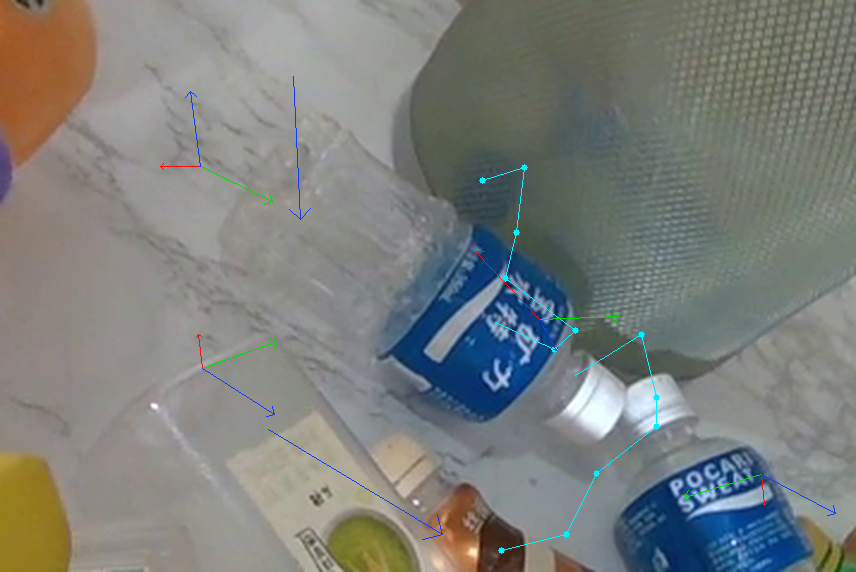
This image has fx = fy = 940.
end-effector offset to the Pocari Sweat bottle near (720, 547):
Right: 0.066 meters, then down: 0.195 meters, then forward: 0.167 meters
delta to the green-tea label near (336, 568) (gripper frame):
Left: 0.049 meters, then down: 0.118 meters, then forward: 0.091 meters
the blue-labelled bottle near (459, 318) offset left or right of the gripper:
Left: 0.027 meters
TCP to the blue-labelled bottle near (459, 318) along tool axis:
0.196 meters
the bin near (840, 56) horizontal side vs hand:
Right
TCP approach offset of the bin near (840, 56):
0.221 meters
